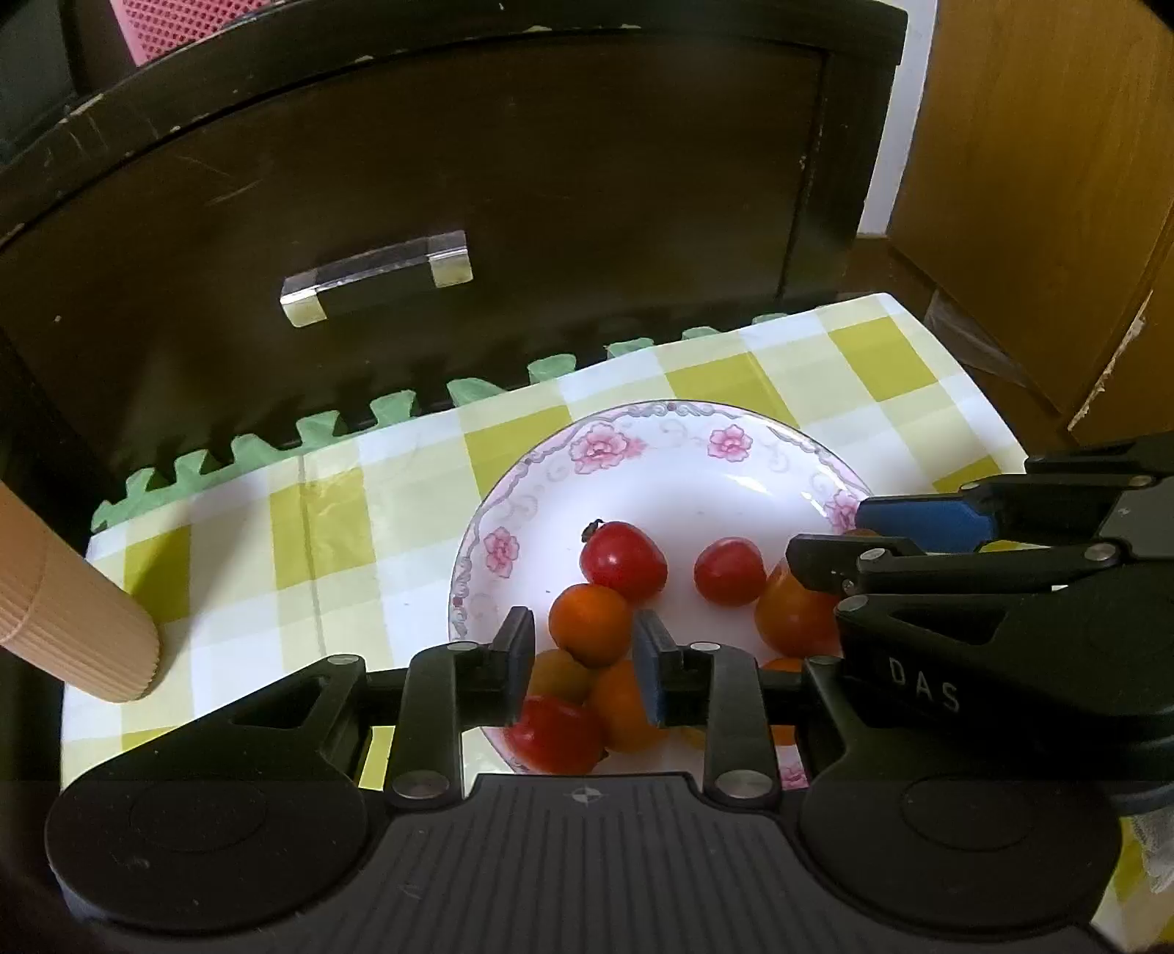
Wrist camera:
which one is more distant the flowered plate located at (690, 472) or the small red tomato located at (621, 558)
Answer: the flowered plate
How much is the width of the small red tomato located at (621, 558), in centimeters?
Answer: 2.6 cm
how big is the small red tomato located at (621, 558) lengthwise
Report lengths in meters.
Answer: 0.037 m
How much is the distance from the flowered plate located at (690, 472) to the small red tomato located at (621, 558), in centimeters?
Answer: 6.5 cm
